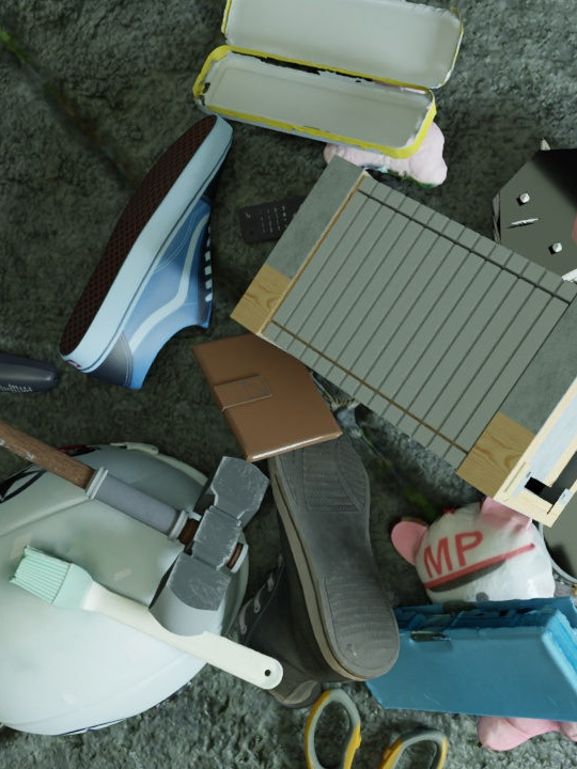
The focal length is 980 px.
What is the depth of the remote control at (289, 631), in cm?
85.7
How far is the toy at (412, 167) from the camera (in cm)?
81.3
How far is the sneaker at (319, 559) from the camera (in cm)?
80.9
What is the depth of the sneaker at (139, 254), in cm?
83.6
